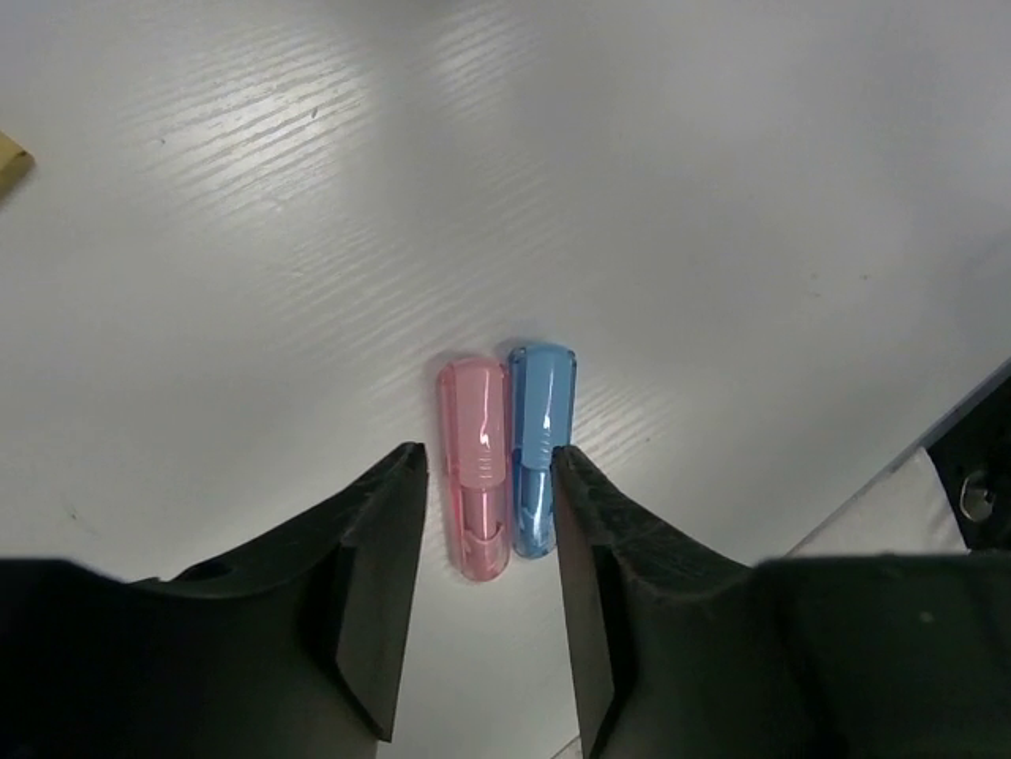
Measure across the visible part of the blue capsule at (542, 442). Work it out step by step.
Real size: about 8.5 cm
Edges: (542, 343), (542, 555)
Size in the image = 555 - 343 = 212 px
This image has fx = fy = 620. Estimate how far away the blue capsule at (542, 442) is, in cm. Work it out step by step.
Depth = focal length * real size / size in the image = 620 * 8.5 / 212 = 24.9 cm
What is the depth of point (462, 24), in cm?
23.5
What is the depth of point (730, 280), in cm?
28.5
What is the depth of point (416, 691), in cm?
23.9
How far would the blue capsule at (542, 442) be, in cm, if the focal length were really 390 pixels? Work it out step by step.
Depth = focal length * real size / size in the image = 390 * 8.5 / 212 = 15.6 cm
